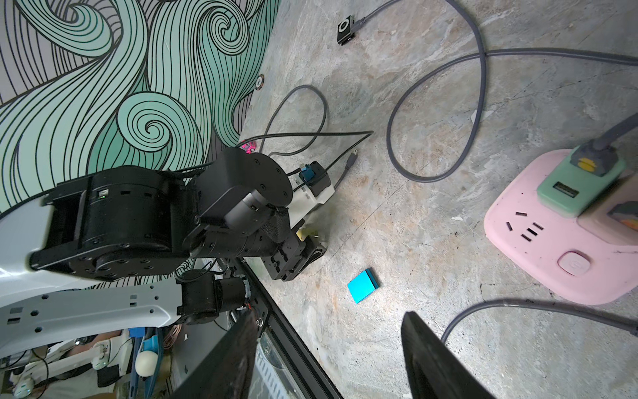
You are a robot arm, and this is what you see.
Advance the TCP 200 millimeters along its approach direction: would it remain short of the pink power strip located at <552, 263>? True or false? false
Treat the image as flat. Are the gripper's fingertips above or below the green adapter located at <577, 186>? below
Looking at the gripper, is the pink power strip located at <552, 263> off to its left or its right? right
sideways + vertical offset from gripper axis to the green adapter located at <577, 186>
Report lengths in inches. 6.5 to the right and 1.1 up
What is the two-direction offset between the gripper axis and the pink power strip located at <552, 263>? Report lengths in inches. 7.3 to the right and 1.5 down
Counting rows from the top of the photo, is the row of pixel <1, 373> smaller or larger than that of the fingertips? larger
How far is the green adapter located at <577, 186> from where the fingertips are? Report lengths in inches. 7.2
